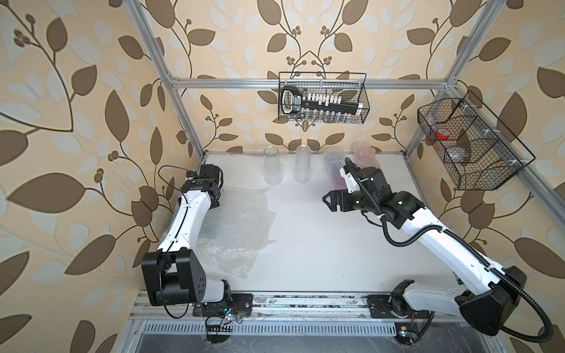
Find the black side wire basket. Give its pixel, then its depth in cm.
(465, 136), 81.6 cm
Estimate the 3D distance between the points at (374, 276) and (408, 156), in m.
0.75
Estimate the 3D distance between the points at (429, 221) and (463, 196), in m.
0.56
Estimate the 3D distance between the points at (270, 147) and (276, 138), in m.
0.23
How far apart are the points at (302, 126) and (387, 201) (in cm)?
69.9
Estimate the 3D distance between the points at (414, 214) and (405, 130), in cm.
79.8
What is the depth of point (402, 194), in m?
0.53
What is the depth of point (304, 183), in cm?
109.7
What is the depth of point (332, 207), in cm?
66.9
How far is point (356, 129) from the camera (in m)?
1.14
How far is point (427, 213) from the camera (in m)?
0.50
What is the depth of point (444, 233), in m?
0.46
